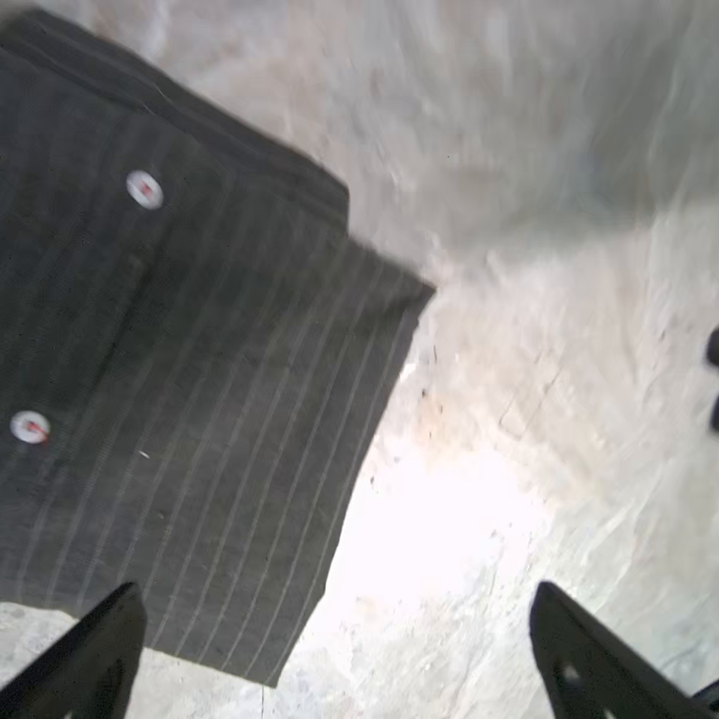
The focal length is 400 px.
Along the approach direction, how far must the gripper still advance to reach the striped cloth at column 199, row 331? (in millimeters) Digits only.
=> 116
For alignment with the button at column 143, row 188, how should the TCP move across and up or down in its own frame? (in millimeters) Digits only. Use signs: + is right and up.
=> (-89, 73)
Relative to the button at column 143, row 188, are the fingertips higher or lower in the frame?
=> lower
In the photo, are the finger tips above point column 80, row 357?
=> no
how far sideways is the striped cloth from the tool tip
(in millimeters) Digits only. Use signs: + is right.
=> -63
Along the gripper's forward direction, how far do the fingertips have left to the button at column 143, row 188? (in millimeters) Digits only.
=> 142
